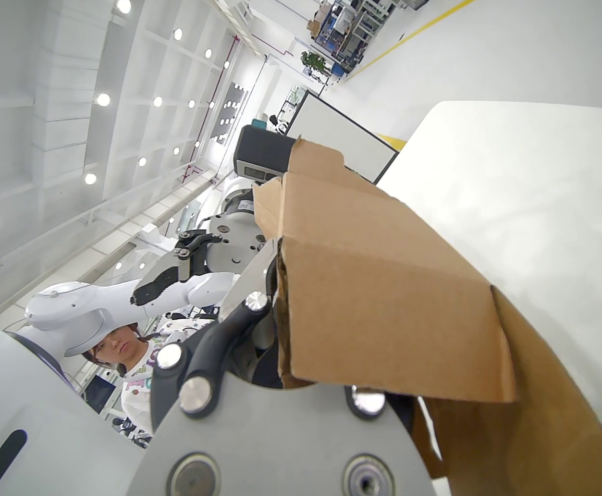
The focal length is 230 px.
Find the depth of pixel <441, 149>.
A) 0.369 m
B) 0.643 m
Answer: A)
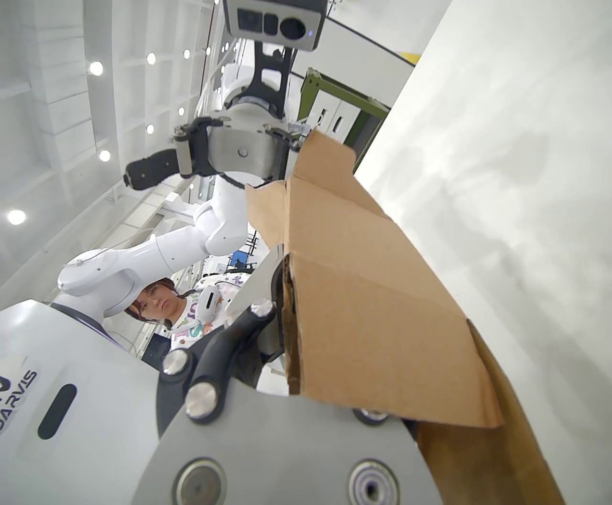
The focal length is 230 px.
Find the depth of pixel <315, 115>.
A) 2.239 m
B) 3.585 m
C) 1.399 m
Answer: C)
